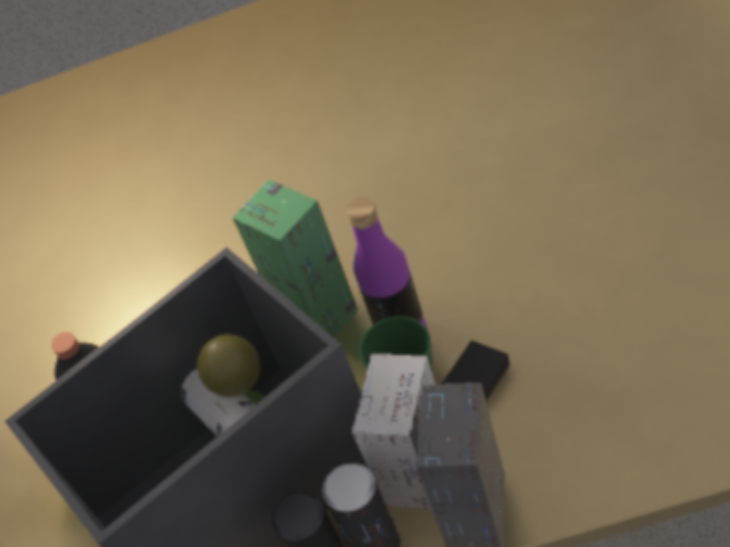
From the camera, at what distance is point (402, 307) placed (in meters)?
1.316

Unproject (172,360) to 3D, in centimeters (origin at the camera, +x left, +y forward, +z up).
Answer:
(21.3, 127.3, -9.6)

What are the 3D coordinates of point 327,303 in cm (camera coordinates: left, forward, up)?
(4.5, 138.3, -3.6)

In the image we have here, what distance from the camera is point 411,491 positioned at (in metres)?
1.221

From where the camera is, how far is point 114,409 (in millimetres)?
1251

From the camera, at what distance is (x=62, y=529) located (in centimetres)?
133.0

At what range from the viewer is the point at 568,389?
4.281 feet

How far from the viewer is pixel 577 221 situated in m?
1.454

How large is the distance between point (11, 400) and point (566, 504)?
0.719 metres

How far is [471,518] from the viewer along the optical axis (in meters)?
1.146

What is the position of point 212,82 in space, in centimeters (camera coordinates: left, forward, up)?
(23.5, 179.1, 29.3)

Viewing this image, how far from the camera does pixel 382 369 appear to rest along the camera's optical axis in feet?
3.893

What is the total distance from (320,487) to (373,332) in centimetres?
18.6

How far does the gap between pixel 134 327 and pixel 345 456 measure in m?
0.265

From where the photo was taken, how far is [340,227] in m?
1.538
